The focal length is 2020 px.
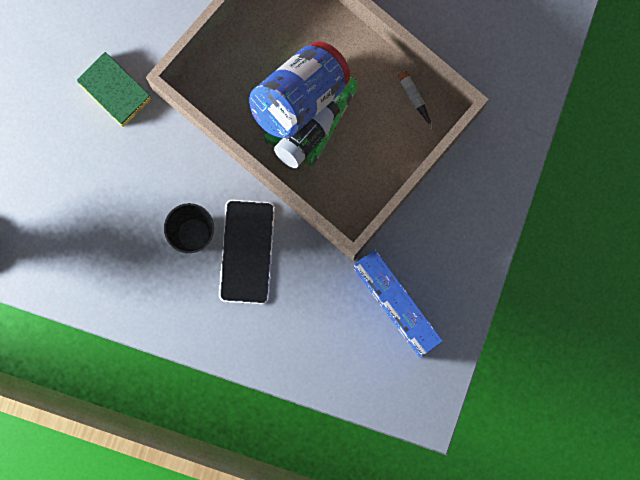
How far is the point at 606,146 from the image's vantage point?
374.4cm

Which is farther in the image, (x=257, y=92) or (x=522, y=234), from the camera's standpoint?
(x=522, y=234)

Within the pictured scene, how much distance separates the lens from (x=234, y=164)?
305.7 cm

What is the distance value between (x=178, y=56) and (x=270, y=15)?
0.599ft

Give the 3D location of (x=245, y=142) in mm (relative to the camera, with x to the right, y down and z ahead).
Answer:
(-112, -147, 3057)

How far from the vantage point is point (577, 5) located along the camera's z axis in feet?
10.093

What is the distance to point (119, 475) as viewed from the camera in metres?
3.696

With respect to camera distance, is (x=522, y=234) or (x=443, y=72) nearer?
(x=443, y=72)

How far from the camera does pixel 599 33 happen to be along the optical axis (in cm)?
376.2

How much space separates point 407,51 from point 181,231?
1.420 ft

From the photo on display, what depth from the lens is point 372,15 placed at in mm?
2973

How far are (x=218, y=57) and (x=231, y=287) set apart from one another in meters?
0.350

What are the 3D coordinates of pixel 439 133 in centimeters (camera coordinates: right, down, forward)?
(18.0, -16.1, 305.7)

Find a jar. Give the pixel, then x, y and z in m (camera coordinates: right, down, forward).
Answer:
(299, 89), at (-0.029, -0.213, 2.865)

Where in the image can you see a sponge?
(114, 89)

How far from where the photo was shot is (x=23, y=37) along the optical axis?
121.01 inches

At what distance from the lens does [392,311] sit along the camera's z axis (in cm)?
294.4

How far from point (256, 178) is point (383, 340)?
12.20 inches

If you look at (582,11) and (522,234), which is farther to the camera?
(522,234)
